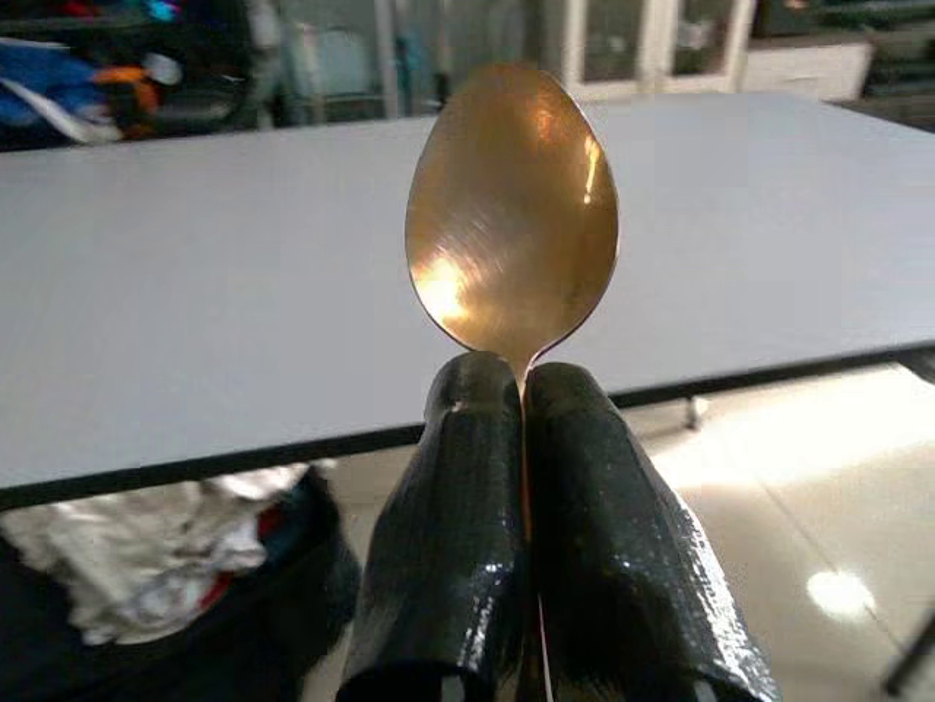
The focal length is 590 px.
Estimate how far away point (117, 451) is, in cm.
26.6
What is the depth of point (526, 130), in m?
0.12
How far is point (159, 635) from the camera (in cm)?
67.7
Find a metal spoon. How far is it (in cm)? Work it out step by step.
Pixel: (512, 215)
Endpoints: (433, 319), (585, 122)
Size in pixels = √((585 - 433)² + (319 - 122)²) = 249 px
Real size ≈ 5.0 cm
Depth = focal length × real size / size in pixels = 590 × 5.0 / 249 = 11.8 cm
